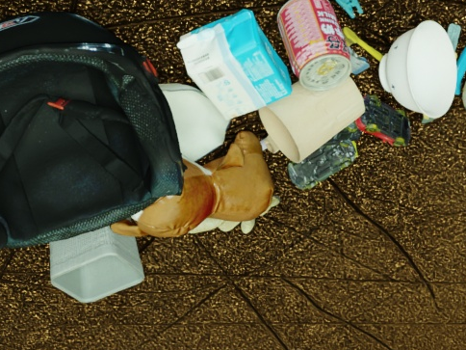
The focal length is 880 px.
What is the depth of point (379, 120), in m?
1.177
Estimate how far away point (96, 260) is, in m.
1.062
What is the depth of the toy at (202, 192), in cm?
107.1
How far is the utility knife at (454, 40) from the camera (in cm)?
117.7
